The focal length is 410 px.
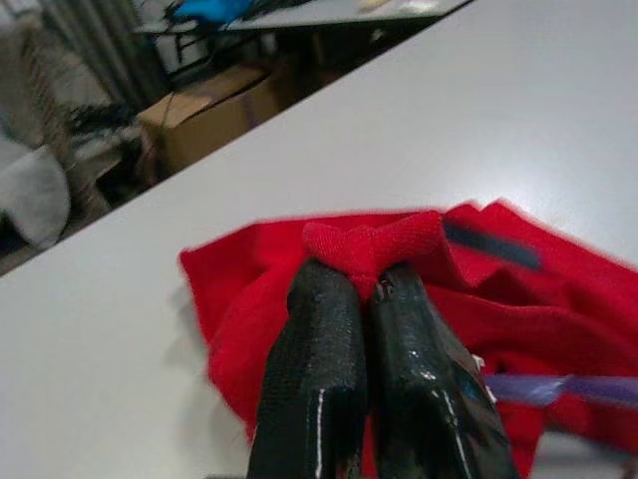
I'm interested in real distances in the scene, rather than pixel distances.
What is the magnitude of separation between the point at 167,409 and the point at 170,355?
38mm

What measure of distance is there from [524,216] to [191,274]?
0.724ft

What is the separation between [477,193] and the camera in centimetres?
32.3

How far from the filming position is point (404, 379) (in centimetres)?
5.8

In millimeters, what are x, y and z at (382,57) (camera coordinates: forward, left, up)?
(661, -98, 295)

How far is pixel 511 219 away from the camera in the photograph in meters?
0.262

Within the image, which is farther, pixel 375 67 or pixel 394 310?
pixel 375 67

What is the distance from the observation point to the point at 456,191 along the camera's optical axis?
13.07 inches

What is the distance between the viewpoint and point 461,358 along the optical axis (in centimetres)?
6.3

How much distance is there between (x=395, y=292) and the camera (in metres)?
0.072

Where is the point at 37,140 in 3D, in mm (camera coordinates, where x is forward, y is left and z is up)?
(970, 682, 237)

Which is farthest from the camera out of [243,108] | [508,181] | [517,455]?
[243,108]

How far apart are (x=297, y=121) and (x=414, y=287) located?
18.95 inches

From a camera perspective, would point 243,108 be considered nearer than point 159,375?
No

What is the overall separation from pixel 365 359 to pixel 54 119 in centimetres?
111.9

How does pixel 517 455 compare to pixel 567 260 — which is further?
pixel 567 260

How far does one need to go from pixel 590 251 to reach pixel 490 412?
21.2cm

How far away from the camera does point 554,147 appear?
1.148 ft

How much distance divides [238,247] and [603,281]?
20.3 centimetres

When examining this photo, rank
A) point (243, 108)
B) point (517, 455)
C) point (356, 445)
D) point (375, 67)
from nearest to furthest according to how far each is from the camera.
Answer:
point (356, 445) → point (517, 455) → point (375, 67) → point (243, 108)

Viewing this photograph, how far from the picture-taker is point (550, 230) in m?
0.251

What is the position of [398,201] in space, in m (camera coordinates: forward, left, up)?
(0.339, -0.063, 0.032)

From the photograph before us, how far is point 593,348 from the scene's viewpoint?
0.171m
